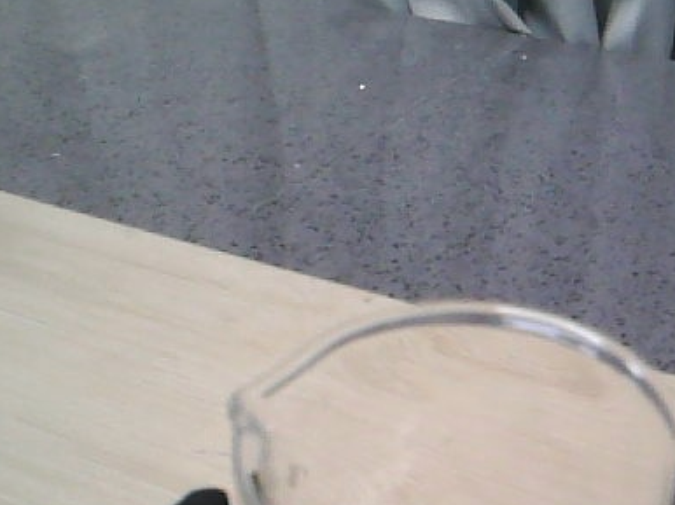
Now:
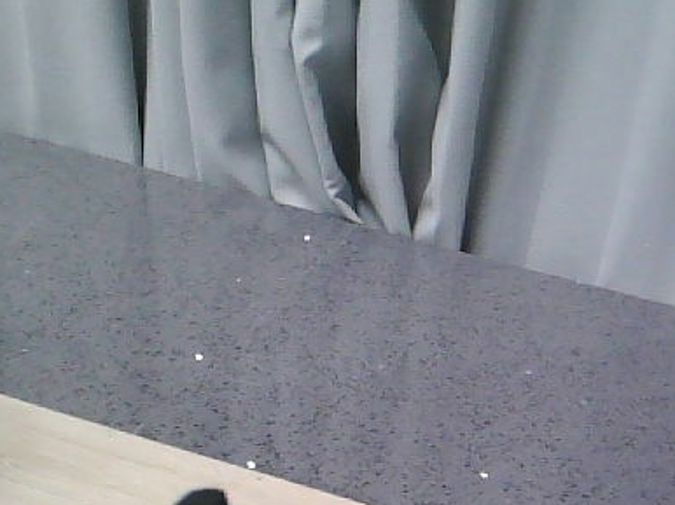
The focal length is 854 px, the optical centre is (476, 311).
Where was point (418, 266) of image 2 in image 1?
[613, 73]
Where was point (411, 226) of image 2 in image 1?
[600, 32]
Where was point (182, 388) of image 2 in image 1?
[269, 201]
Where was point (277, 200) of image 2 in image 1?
[417, 14]
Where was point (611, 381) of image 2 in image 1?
out of view
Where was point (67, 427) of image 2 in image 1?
[69, 226]
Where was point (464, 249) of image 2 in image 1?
out of view
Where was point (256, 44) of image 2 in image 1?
out of view
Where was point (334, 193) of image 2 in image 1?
out of view
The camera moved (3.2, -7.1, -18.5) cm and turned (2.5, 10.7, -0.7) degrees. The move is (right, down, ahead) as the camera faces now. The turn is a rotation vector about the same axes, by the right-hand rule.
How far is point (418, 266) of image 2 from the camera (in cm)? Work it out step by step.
In image 1: (613, 73)
Lens distortion: small
Without the rotation = (613, 73) rotated by (-2.5, -10.7, 0.7) degrees = (454, 116)
Shift in y = 116 - 266 = -150 px
Pixels from centre = 116 - 311 = -195 px
Depth = (focal length × move down - pixels from centre × move ahead) / shift = (854 × (-7.1) - (-195) × (-18.5)) / (-150) = (-6063.4 - 3607.5) / (-150) = -9670.9 / (-150) = 64.5 cm
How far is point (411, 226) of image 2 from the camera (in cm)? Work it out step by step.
In image 1: (600, 32)
Lens distortion: small
Without the rotation = (600, 32) rotated by (-2.5, -10.7, 0.7) degrees = (442, 76)
Shift in y = 76 - 226 = -150 px
Pixels from centre = 76 - 311 = -235 px
Depth = (focal length × move down - pixels from centre × move ahead) / shift = (854 × (-7.1) - (-235) × (-18.5)) / (-150) = (-6063.4 - 4347.5) / (-150) = -10410.9 / (-150) = 69.4 cm
